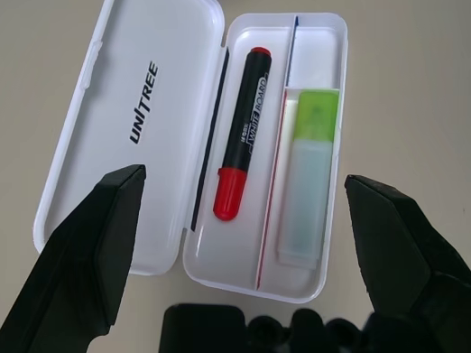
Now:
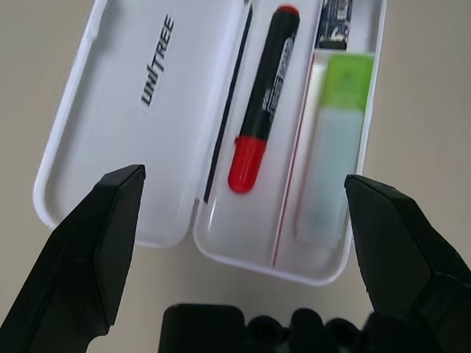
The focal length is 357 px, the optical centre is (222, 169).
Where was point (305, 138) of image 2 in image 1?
[281, 167]
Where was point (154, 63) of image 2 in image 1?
[141, 105]
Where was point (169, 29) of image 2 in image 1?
[153, 73]
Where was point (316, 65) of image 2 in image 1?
[288, 100]
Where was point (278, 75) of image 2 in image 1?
[254, 110]
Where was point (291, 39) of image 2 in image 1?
[265, 78]
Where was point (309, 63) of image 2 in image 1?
[282, 99]
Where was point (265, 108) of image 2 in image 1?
[244, 141]
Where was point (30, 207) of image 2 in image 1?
[24, 242]
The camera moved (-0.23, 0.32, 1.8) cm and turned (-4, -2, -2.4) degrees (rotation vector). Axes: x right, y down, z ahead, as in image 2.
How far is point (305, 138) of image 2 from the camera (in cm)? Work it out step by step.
In image 1: (281, 167)
Lens distortion: small
Corrected for the turn = (281, 167) rotated by (4, 2, 2.4) degrees = (295, 145)
Disparity in x = 295 - 305 = -10 px
Pixels from centre = 295 - 222 = 73 px
Depth = (focal length * move right - pixels from centre * move ahead) / disparity = (357 * (-0.23) - 73 * 1.8) / (-10) = (-82.11 - 131.4) / (-10) = -213.51 / (-10) = 21.4 cm
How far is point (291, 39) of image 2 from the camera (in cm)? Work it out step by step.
In image 1: (265, 78)
Lens distortion: small
Corrected for the turn = (265, 78) rotated by (4, 2, 2.4) degrees = (283, 53)
Disparity in y = 53 - 39 = 14 px
Pixels from centre = 53 - 169 = -116 px
Depth = (focal length * move down - pixels from centre * move ahead) / disparity = (357 * 0.32 - (-116) * 1.8) / 14 = (114.24 - (-208.8)) / 14 = 323.04 / 14 = 23.1 cm
